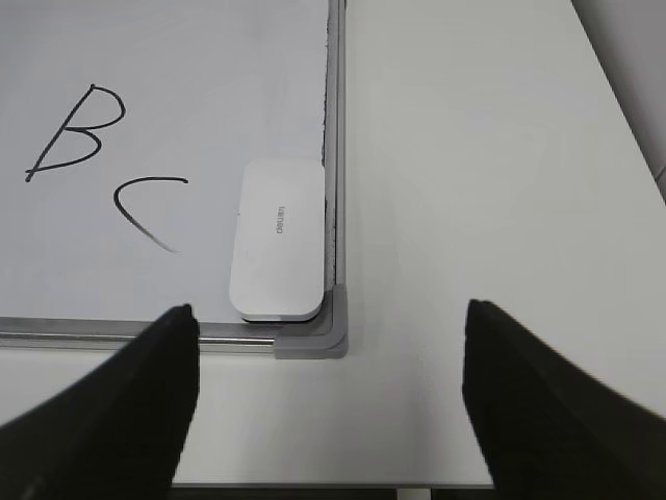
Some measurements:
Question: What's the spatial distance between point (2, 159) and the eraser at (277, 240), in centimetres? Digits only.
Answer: 24.0

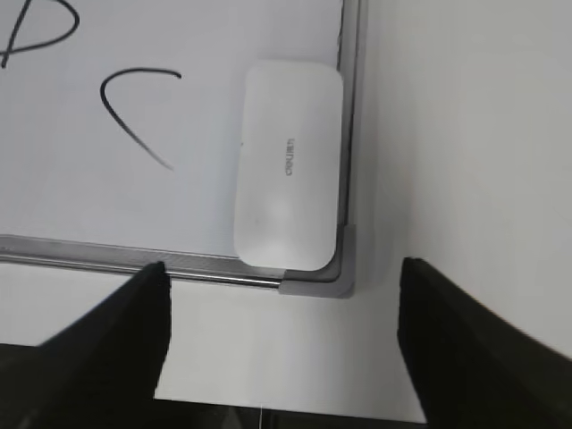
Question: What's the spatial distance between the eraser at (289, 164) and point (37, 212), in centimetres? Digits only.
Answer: 17.1

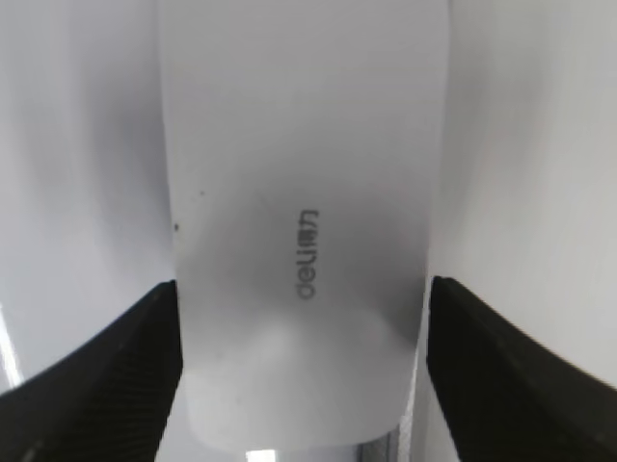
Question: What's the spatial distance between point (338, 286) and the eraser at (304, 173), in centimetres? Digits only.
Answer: 2.8

